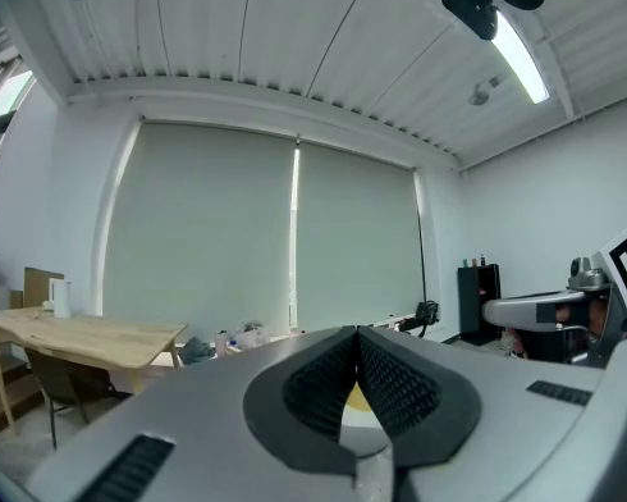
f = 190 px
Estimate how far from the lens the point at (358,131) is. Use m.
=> Roughly 1.949 meters
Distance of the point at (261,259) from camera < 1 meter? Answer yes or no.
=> No
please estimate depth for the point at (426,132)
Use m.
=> Roughly 2.046 meters
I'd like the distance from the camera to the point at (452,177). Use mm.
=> Roughly 2480 millimeters
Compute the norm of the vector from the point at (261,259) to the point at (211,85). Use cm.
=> Roughly 178.2 centimeters
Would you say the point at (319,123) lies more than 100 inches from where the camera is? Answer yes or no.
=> No
